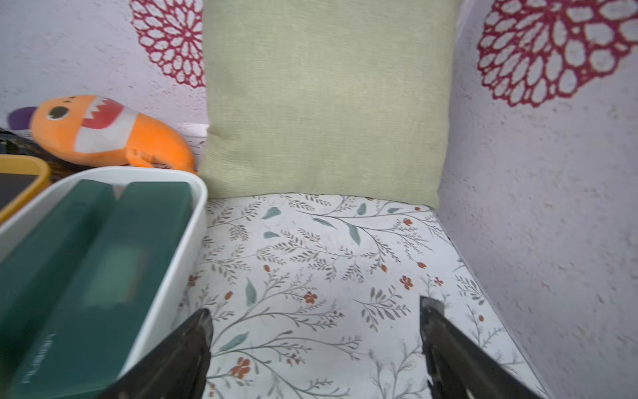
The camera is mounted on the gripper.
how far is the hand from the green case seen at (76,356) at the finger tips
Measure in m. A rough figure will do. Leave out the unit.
0.19
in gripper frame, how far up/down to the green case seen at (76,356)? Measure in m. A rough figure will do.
down by 0.08
